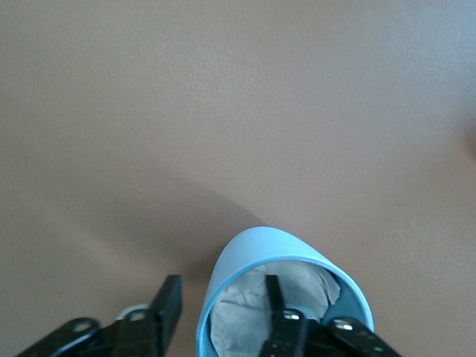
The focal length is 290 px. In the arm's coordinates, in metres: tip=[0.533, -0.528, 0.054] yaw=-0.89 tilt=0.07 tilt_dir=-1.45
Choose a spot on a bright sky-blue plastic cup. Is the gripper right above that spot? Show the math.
Bright sky-blue plastic cup: pixel (258, 245)
Going straight down, the gripper lands at: (222, 290)
Gap right in the picture ≈ 0.021 m
Gap up in the picture ≈ 0.026 m
Picture right, in the arm's axes = (cos(yaw), sin(yaw)) = (cos(-0.89), sin(-0.89)) = (0.629, -0.777)
Picture up, in the arm's axes = (-sin(yaw), cos(yaw)) = (0.777, 0.629)
Move = gap right · picture right + gap up · picture up = 0.021 · (0.629, -0.777) + 0.026 · (0.777, 0.629) = (0.033, 0.000) m
Target = tip + move = (0.533, -0.528) + (0.033, 0.000) = (0.566, -0.528) m
Distance to move = √(0.033² + 0.000²) = 0.033 m
Lined up (within 0.02 m)? 0.033 ≥ 0.02, so no
